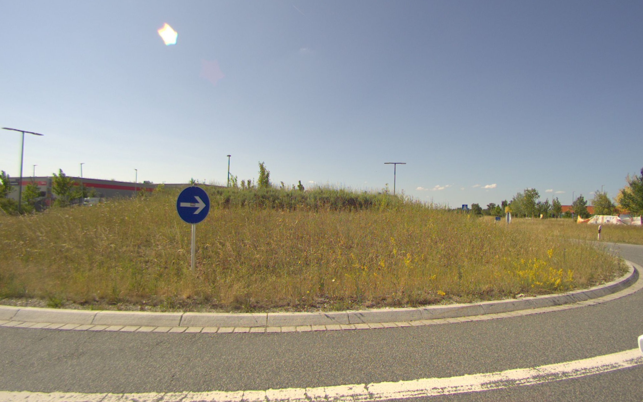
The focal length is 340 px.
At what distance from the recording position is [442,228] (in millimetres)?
9854

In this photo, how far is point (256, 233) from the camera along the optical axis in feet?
26.2

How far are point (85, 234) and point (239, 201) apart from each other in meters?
4.46

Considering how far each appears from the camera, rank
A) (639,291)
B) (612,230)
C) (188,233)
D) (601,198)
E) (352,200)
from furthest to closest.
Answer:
(601,198) → (612,230) → (352,200) → (188,233) → (639,291)

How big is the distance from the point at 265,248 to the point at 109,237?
11.7 ft

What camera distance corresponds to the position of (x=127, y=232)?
8263 millimetres

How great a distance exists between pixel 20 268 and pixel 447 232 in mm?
9395

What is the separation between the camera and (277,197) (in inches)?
456

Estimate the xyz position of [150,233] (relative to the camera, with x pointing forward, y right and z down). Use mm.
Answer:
(8454, -4223, 773)

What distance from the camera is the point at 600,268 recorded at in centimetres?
750

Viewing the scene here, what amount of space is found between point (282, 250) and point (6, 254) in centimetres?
538

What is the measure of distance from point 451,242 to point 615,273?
11.0 feet

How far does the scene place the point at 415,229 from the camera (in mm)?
9116

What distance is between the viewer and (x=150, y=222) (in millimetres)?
9328

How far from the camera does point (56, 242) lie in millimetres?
8127

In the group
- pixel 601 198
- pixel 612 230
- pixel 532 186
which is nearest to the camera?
pixel 612 230

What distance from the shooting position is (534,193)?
57185 millimetres

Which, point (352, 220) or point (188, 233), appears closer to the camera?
point (188, 233)

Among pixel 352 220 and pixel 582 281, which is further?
pixel 352 220

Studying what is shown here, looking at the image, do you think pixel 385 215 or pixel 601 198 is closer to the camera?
pixel 385 215

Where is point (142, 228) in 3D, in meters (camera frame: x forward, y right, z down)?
(8.03, -4.20, 0.61)

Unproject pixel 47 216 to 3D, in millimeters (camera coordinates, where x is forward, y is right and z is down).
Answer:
(11481, -9148, 479)

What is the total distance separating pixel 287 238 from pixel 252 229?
111 centimetres
